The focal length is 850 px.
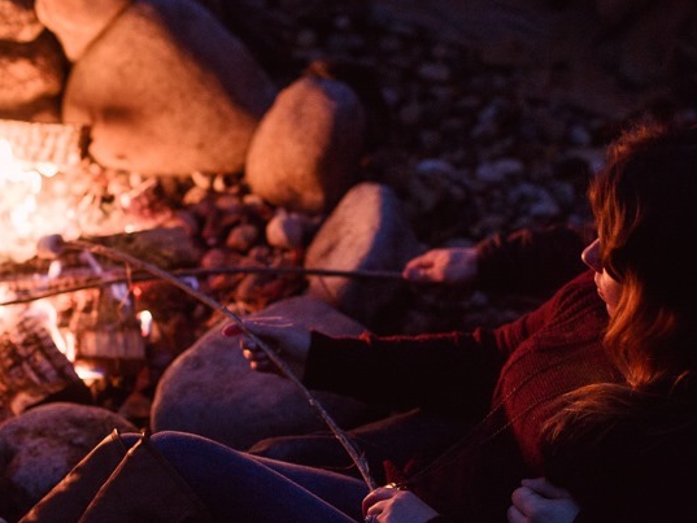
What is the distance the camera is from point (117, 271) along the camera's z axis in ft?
13.2

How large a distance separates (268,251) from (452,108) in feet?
6.86

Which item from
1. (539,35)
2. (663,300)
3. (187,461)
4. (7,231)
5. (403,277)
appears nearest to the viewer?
(663,300)

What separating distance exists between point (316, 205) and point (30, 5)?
1949 mm

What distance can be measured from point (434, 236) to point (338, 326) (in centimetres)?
126

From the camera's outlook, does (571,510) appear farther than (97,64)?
No

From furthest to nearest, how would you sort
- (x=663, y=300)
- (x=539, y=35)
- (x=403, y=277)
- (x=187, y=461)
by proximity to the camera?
(x=539, y=35) > (x=403, y=277) > (x=187, y=461) > (x=663, y=300)

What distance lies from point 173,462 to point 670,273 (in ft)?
4.20

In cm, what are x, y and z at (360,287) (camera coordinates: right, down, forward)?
(5, 12, 394)

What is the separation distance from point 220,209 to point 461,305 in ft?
4.63

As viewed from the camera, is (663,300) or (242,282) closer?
(663,300)

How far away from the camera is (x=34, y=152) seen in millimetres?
4668

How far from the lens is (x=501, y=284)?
11.3 feet

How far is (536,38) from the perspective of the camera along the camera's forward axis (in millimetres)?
6766

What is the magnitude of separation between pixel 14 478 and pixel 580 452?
209 centimetres

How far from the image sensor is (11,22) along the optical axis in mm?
4586

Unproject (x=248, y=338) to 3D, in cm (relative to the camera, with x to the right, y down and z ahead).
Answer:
(-35, 26, 291)

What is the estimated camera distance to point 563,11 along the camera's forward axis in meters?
6.82

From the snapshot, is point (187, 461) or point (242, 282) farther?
point (242, 282)

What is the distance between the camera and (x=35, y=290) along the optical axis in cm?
395

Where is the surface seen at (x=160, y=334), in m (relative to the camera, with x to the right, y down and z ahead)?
(-0.90, 0.35, 4.00)

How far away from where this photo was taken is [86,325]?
152 inches

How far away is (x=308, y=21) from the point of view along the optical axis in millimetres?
6556
